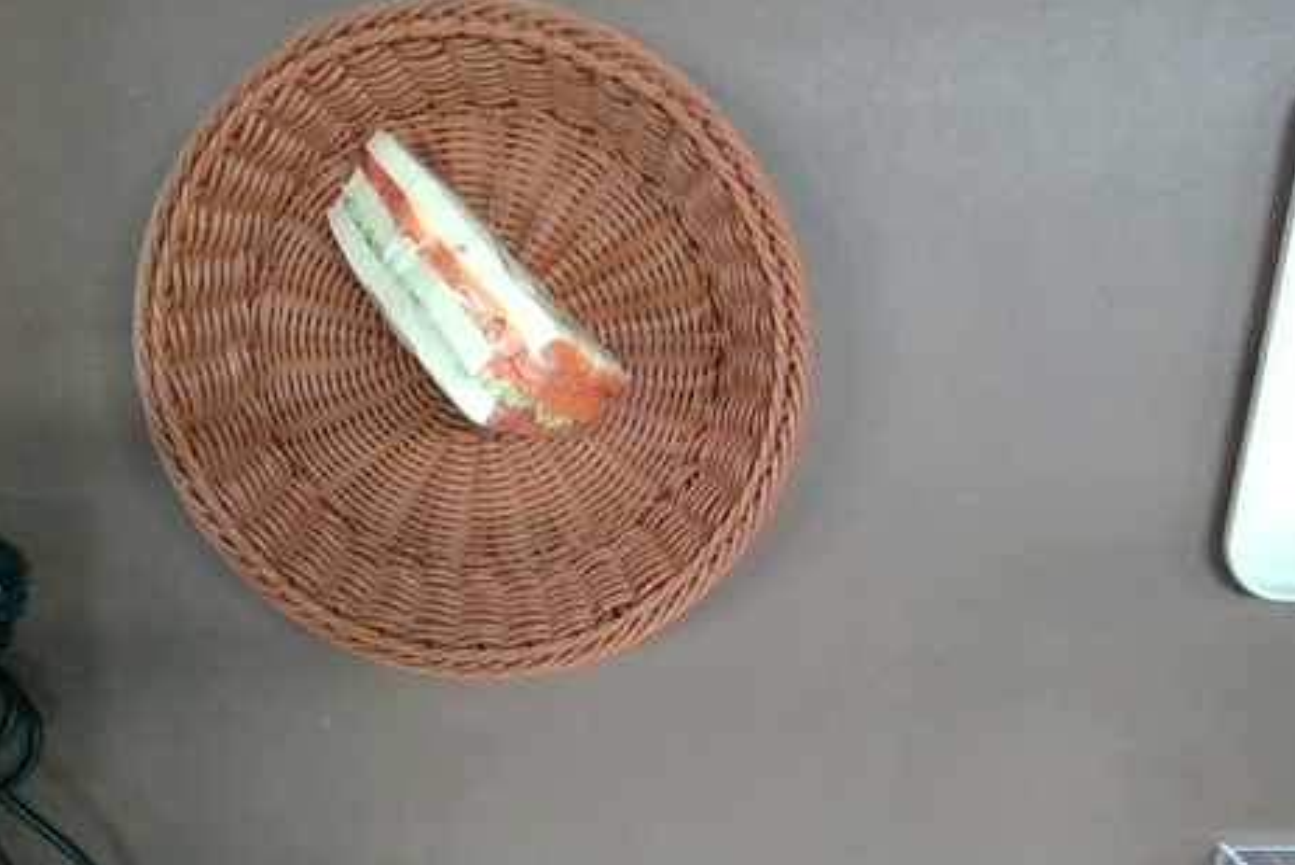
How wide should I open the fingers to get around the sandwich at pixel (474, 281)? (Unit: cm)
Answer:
Roughly 5.4 centimetres.
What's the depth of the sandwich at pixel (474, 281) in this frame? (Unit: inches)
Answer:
16.5 inches from the camera.
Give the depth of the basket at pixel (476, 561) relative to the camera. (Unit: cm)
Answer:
Around 54.1 centimetres.
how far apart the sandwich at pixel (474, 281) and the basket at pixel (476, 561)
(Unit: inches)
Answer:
The distance is about 6.5 inches.
